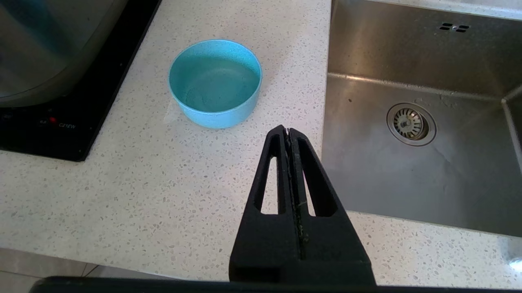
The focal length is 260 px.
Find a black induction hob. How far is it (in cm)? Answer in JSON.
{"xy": [49, 129], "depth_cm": 32.4}
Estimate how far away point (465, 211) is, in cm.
40.8
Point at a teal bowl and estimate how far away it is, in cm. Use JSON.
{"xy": [216, 73], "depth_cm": 34.8}
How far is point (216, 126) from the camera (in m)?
0.314
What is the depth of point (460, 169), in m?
0.440
